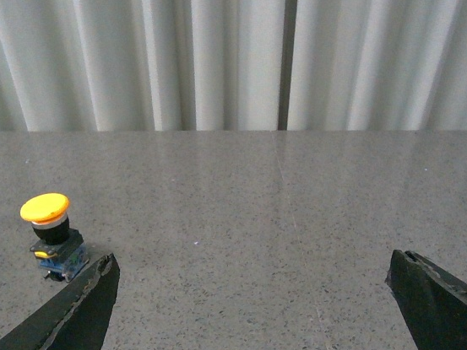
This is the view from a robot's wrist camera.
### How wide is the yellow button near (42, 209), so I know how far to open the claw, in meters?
0.038 m

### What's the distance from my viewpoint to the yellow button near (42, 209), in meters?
0.283 m

